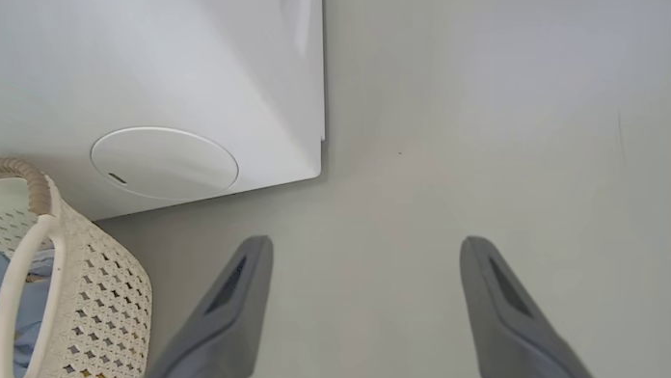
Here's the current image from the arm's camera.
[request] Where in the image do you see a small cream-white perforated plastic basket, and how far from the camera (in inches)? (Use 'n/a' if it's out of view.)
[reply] (105, 310), 13.3 inches
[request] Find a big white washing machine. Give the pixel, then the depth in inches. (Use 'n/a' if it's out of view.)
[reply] (53, 19), 9.3 inches
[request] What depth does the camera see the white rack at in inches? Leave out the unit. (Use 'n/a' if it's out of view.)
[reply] n/a
